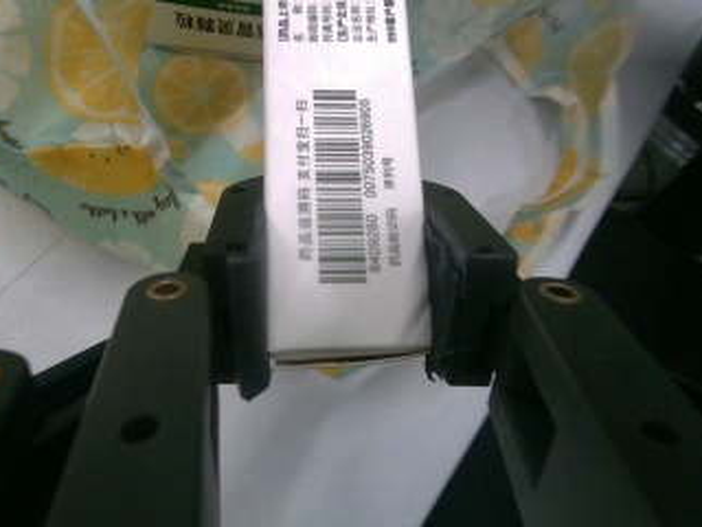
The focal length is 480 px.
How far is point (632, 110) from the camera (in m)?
0.297
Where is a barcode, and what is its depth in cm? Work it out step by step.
Pixel: (338, 185)
Endpoints: (336, 90), (342, 281)
Apparent size = √((342 - 336)² + (281 - 90)²) = 191 px
Physical size ≈ 3.4 cm
Distance = focal length · physical size / apparent size = 480 · 3.4 / 191 = 8.5 cm
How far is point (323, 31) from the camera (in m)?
0.087
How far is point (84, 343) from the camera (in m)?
0.199
